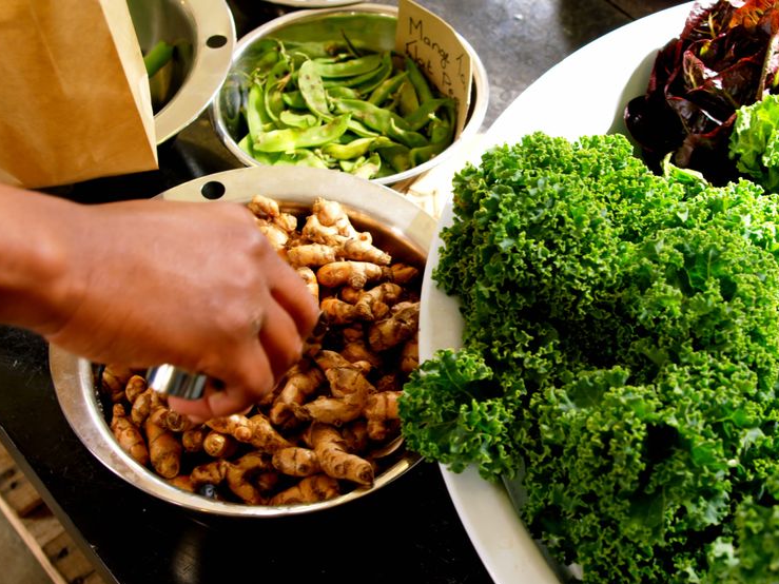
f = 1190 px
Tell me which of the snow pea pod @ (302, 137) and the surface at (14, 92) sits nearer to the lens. The surface at (14, 92).
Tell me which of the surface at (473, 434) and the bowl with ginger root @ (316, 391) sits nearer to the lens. The surface at (473, 434).
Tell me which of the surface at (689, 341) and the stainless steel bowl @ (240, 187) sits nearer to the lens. The surface at (689, 341).
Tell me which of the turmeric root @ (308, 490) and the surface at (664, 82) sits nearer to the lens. The turmeric root @ (308, 490).
